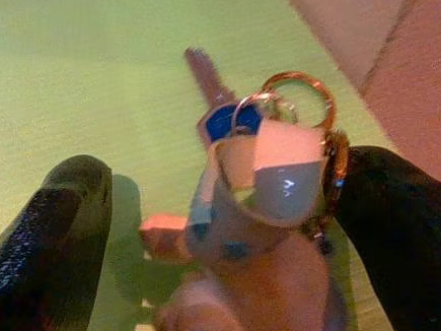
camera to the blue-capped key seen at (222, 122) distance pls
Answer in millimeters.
Roughly 121 mm.
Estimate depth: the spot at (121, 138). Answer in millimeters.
Approximately 128 mm.
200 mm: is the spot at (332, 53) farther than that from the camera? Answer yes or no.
no
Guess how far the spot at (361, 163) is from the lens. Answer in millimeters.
It's 90 mm away.
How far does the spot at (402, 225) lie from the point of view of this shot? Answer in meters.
0.074 m.
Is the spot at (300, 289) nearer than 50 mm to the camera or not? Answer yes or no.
no
